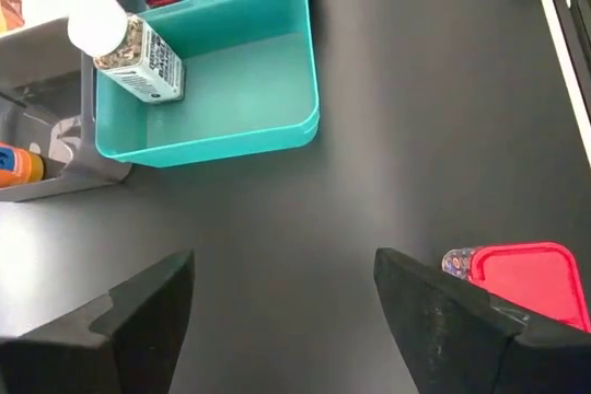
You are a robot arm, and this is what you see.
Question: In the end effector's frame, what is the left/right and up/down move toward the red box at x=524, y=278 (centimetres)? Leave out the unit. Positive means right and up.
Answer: [13.3, -4.7]

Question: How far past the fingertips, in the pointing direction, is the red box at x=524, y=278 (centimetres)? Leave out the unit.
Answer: 6.4

